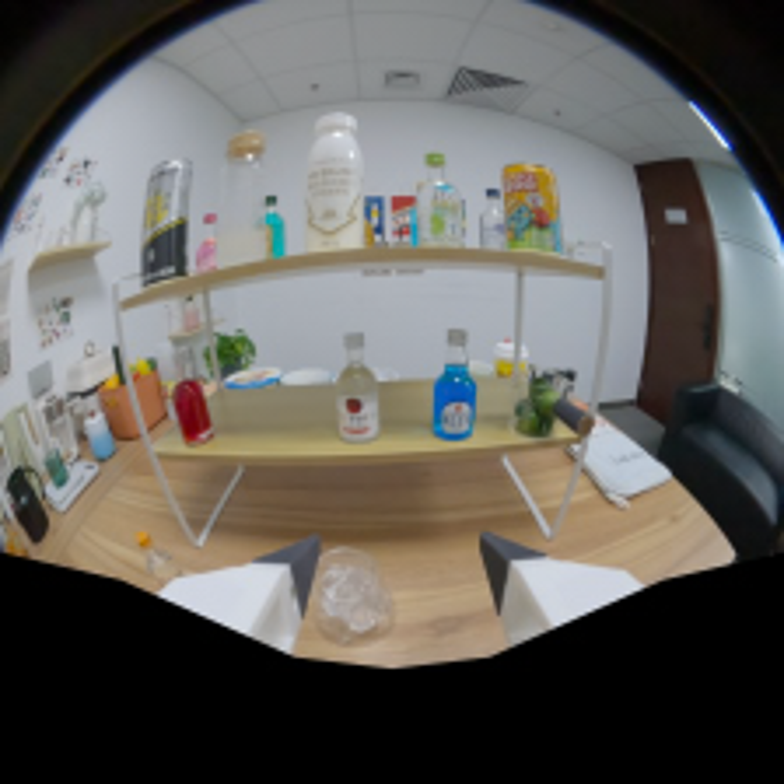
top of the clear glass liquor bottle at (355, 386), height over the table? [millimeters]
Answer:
about 252 millimeters
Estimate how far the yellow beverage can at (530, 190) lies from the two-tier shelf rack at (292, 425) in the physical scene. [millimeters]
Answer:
about 336 millimeters
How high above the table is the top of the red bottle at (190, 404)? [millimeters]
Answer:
about 228 millimeters
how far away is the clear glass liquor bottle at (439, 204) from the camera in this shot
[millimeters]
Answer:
about 212 millimeters
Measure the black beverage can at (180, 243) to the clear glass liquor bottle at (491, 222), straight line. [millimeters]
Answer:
about 341 millimeters
